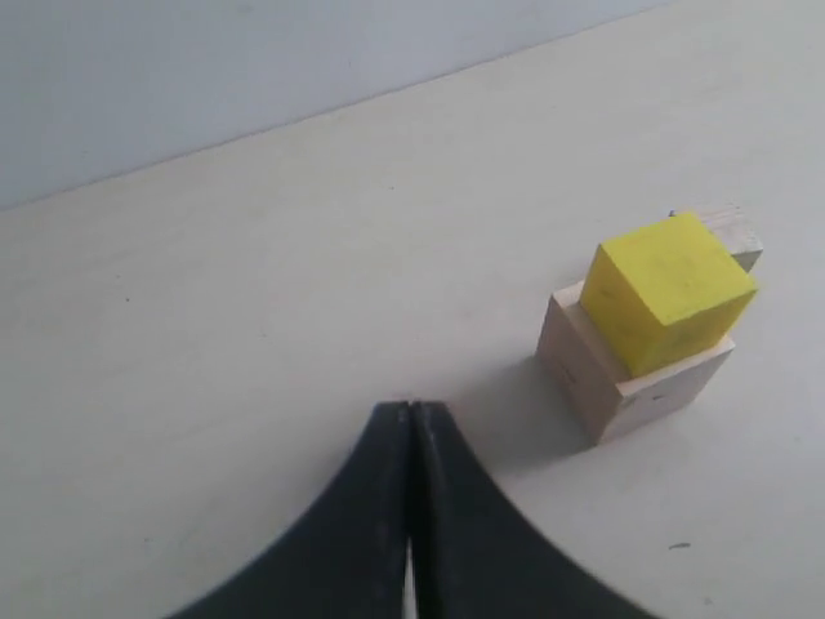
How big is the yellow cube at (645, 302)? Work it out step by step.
Physical size: about 8.3 cm
Edges: (600, 333), (725, 248)
Size in the image = sqrt((725 - 600)^2 + (333 - 248)^2) = 151 px
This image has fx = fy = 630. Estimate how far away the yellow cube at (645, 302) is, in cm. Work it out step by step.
Distance = focal length * physical size / size in the image = 630 * 8.3 / 151 = 34.6 cm
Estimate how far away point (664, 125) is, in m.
0.609
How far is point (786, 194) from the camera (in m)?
0.552
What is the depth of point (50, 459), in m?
0.440
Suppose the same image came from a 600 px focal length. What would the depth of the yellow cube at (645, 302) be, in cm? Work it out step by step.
Distance = focal length * physical size / size in the image = 600 * 8.3 / 151 = 33.0 cm
